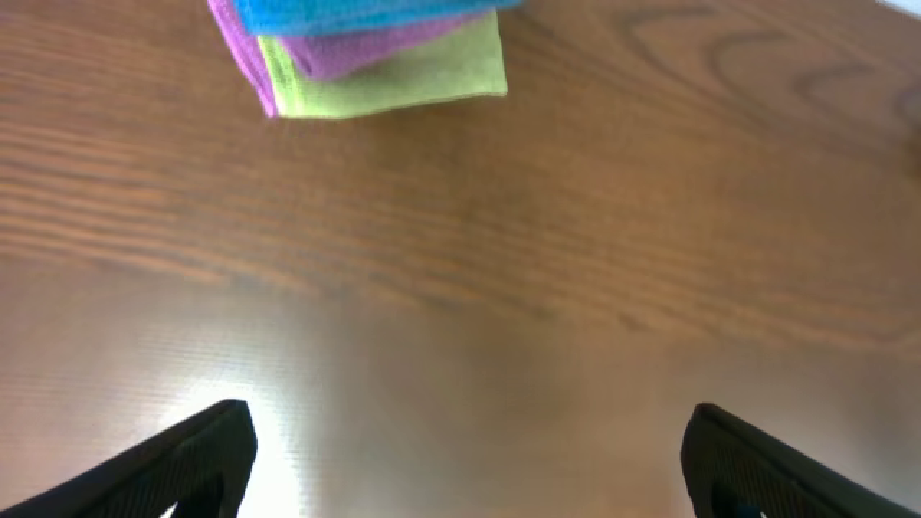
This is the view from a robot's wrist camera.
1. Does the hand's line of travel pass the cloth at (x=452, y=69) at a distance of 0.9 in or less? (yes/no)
No.
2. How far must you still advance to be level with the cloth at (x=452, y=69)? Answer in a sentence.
The cloth at (x=452, y=69) lies ahead of the gripper tips, along the gripper axis, by 25.3 cm.
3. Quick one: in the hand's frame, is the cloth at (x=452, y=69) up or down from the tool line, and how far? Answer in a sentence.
In the gripper frame, the vertical correction needed to align with the cloth at (x=452, y=69) is 5.0 cm up.
